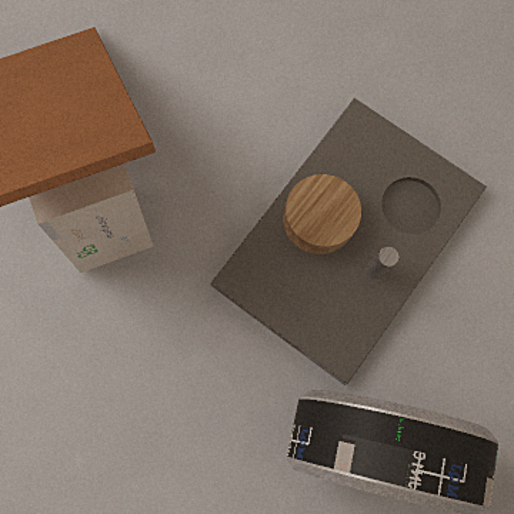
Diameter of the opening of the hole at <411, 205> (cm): 3
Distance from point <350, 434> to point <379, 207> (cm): 14
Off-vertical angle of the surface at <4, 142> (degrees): 46
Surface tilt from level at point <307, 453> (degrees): 61
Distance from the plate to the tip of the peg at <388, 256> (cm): 3
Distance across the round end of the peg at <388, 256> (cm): 1
